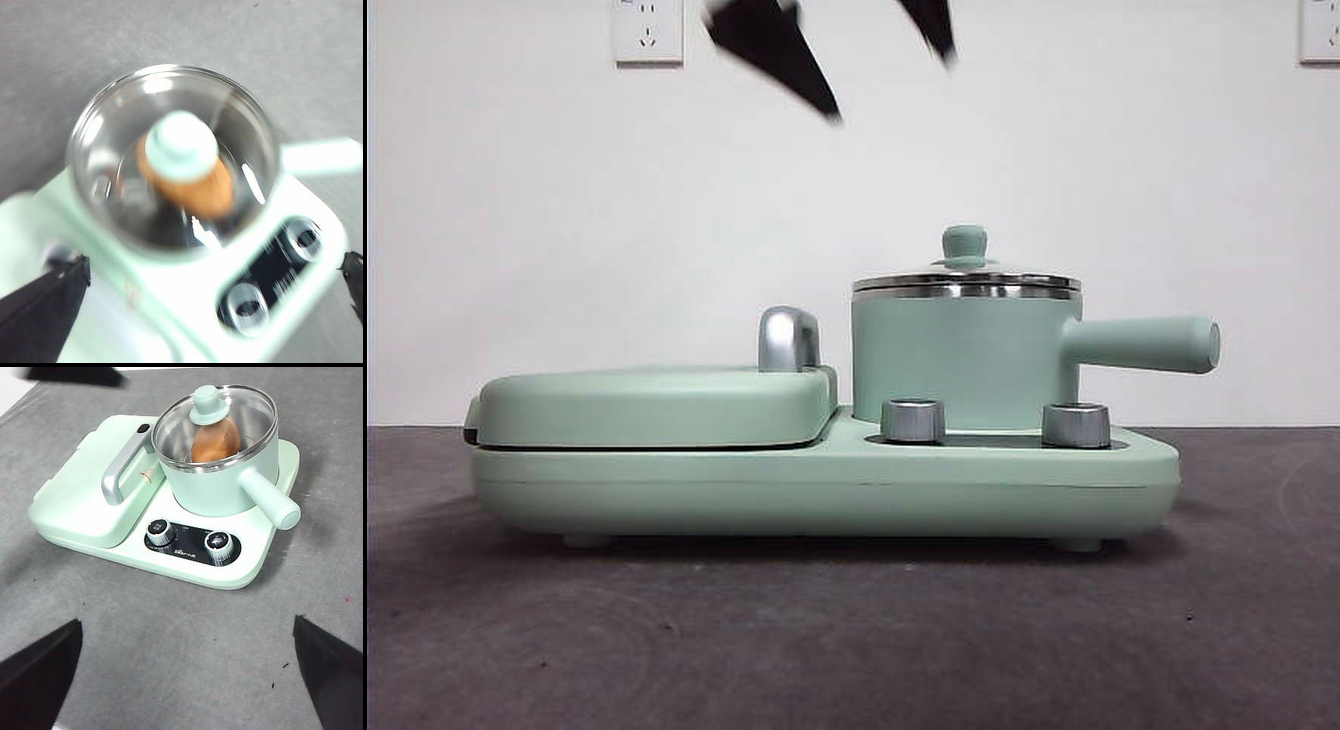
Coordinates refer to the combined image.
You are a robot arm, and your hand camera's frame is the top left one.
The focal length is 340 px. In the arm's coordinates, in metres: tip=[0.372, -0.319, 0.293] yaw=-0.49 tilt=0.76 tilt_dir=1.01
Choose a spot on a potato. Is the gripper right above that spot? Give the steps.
Potato: pixel (201, 190)
Going straight down, the gripper lands at: (206, 303)
Error right in the picture ~ -0.007 m
Error up in the picture ~ 0.075 m
Picture right, in the arm's axes = (cos(yaw), sin(yaw)) = (cos(-0.49), sin(-0.49)) = (0.882, -0.471)
Picture up, in the arm's axes = (-sin(yaw), cos(yaw)) = (0.471, 0.882)
Move = error right * picture right + error up * picture up = -0.007 * (0.882, -0.471) + 0.075 * (0.471, 0.882) = (0.029, 0.069) m
Goal = tip + move = (0.372, -0.319) + (0.029, 0.069) = (0.401, -0.250) m
Distance to move = sqrt(0.029**2 + 0.069**2) = 0.075 m
Lined up (within 0.02 m)? 0.075 >= 0.02, so no
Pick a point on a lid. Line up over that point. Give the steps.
Lid: pixel (185, 146)
Going straight down, the gripper lands at: (206, 303)
Error right in the picture ~ -0.017 m
Error up in the picture ~ 0.087 m
Picture right, in the arm's axes = (cos(yaw), sin(yaw)) = (cos(-0.49), sin(-0.49)) = (0.882, -0.471)
Picture up, in the arm's axes = (-sin(yaw), cos(yaw)) = (0.471, 0.882)
Move = error right * picture right + error up * picture up = -0.017 * (0.882, -0.471) + 0.087 * (0.471, 0.882) = (0.026, 0.085) m
Goal = tip + move = (0.372, -0.319) + (0.026, 0.085) = (0.398, -0.234) m
Distance to move = sqrt(0.026**2 + 0.085**2) = 0.089 m
Lined up to begin with (within 0.02 m)? 0.089 >= 0.02, so no
